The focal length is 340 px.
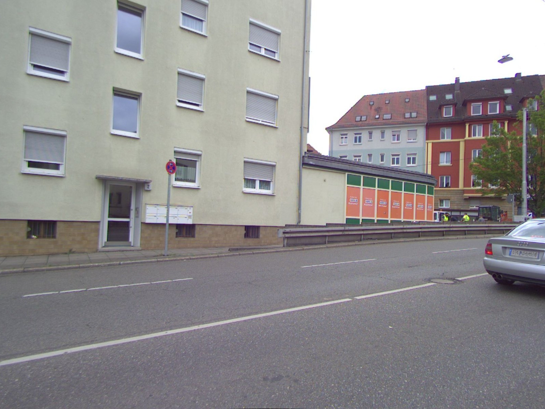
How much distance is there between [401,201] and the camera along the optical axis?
1989 cm

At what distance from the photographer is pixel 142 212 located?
11.9 meters

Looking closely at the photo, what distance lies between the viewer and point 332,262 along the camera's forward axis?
923 centimetres

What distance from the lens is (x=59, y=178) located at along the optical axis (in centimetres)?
1052

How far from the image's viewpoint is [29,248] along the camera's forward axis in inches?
398

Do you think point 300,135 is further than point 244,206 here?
Yes

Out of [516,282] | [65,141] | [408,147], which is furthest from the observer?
[408,147]

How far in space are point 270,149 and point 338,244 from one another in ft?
16.2

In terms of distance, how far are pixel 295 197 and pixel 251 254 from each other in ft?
17.4

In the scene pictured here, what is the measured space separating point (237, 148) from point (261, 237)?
3.80 metres

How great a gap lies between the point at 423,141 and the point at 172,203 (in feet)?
148

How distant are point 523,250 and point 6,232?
12.8 meters

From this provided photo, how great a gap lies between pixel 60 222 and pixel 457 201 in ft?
160

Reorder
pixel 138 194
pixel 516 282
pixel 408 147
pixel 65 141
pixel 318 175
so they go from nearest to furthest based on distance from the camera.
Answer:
pixel 516 282 → pixel 65 141 → pixel 138 194 → pixel 318 175 → pixel 408 147

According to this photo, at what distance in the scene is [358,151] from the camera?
51915mm

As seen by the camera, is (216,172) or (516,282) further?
(216,172)

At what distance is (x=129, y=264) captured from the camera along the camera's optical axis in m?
8.90

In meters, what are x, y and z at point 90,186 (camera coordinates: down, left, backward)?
(-0.56, 5.99, -10.99)

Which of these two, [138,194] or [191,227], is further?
[191,227]

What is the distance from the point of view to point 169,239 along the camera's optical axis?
12.4 meters

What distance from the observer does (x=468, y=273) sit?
774 cm

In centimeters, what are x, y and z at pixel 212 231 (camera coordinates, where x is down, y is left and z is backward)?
(102, 240, -1337)

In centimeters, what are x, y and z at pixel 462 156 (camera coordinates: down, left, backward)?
(-644, -2634, -4682)
